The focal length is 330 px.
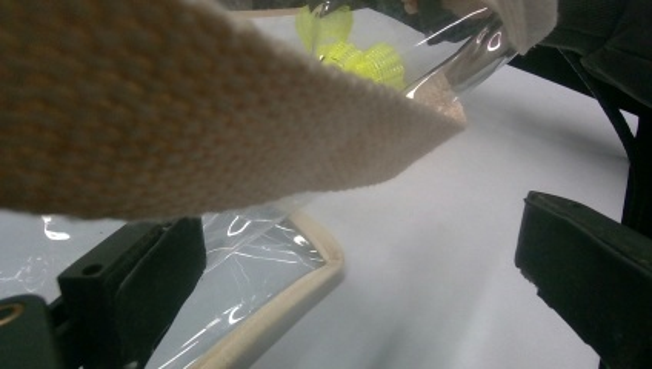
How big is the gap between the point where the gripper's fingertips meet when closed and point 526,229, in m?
0.051

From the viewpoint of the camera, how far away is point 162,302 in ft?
0.221

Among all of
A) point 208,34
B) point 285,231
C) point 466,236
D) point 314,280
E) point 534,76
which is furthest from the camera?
point 534,76

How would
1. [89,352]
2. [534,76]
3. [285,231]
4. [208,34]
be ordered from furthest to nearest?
[534,76] > [285,231] > [89,352] > [208,34]

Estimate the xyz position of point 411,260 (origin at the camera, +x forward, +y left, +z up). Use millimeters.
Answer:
(193, -49, -44)

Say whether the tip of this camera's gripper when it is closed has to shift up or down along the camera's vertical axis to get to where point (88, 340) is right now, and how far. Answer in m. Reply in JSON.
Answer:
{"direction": "down", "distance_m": 0.018}

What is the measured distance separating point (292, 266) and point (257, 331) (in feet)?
0.130

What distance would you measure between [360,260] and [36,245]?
0.519ft

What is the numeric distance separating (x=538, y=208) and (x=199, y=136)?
8.3 cm

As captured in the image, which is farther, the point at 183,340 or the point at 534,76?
the point at 534,76

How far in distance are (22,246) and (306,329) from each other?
13.7cm

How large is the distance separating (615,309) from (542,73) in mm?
621

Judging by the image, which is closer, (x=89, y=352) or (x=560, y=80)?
(x=89, y=352)

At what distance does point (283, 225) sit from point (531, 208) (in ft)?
0.410

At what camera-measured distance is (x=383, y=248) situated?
0.640ft

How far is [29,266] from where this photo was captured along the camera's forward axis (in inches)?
5.75

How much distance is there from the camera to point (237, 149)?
0.036 m

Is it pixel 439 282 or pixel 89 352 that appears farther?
pixel 439 282

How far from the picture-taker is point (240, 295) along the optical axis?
5.94 inches

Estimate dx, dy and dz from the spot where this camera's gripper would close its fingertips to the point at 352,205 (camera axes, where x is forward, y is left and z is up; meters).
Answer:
(0.105, -0.008, -0.006)

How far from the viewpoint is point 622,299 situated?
0.063 meters

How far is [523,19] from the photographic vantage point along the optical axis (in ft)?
0.277

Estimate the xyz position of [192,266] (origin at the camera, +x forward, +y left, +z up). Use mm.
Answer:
(81, 32, -20)

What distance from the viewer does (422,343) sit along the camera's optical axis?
155 millimetres

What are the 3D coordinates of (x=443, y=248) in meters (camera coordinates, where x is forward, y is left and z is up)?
(0.205, -0.072, -0.039)

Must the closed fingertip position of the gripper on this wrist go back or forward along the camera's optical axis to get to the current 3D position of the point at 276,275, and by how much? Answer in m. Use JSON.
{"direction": "forward", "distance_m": 0.048}

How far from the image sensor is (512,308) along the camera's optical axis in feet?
0.596
